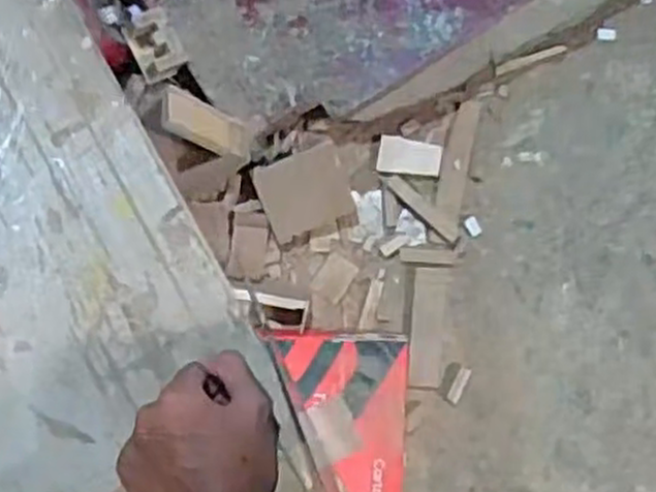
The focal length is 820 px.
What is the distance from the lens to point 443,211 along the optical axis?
4.088 ft

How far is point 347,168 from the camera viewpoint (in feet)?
4.075

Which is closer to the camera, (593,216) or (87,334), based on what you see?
(87,334)

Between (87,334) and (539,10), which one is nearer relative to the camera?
(87,334)

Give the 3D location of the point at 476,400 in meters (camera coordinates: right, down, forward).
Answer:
(0.223, 0.231, 1.228)

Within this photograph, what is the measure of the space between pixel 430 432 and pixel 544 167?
437 mm

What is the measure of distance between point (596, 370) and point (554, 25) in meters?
0.504

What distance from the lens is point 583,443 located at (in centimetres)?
121.5

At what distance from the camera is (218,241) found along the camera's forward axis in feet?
4.012

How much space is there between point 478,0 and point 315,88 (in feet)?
0.852

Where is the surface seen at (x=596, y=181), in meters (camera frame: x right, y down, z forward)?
(0.406, -0.098, 1.242)

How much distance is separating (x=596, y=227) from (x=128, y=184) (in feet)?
2.780

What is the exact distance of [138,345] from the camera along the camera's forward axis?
57.5 centimetres

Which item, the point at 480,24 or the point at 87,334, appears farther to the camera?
the point at 480,24

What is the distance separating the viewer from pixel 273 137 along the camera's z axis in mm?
1234

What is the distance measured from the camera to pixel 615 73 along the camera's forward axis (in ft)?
4.073

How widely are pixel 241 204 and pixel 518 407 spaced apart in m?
0.519

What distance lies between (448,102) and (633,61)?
0.929 feet

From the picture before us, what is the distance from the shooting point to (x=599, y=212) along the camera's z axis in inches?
48.70

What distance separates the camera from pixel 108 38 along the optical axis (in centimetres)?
119.1

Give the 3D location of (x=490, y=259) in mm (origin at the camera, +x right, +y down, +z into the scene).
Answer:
(246, 21, 1243)
